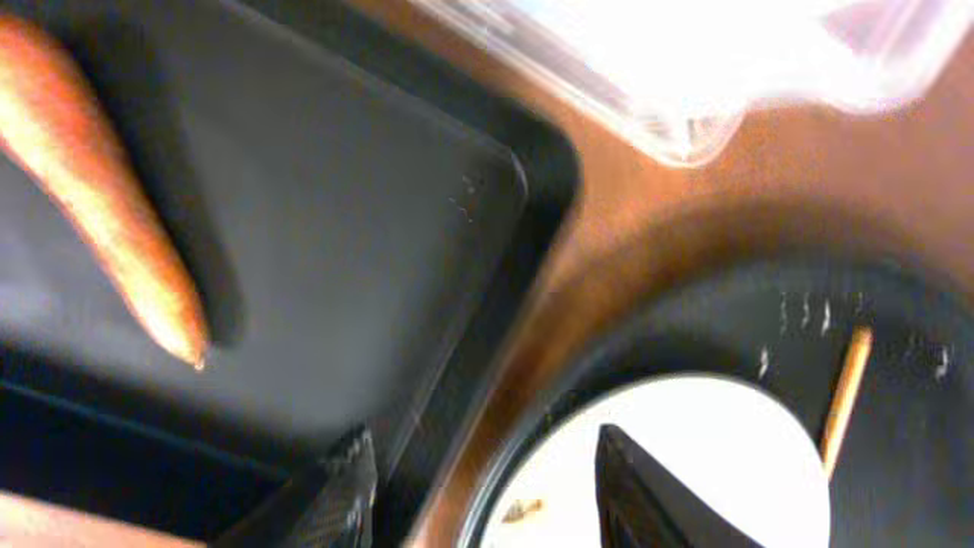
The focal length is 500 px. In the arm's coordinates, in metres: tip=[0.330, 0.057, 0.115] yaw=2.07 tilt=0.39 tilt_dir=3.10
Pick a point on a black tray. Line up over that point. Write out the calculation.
Black tray: pixel (359, 187)
Where the gripper would land: (426, 319)
Error right in the image ≈ -0.027 m
Error up in the image ≈ 0.056 m
Image right, in the arm's axes = (cos(yaw), sin(yaw)) = (cos(2.07), sin(2.07)) = (-0.479, 0.878)
Image up, in the arm's axes = (-sin(yaw), cos(yaw)) = (-0.878, -0.479)
Move = error right × image right + error up × image up = -0.027 × (-0.479, 0.878) + 0.056 × (-0.878, -0.479) = (-0.036, -0.051) m
New position = tip + move = (0.330, 0.057) + (-0.036, -0.051) = (0.294, 0.006) m
Distance to move = √((-0.036)² + (-0.051)²) = 0.062 m
Already lined up (within 0.02 m)? 0.062 ≥ 0.02, so no
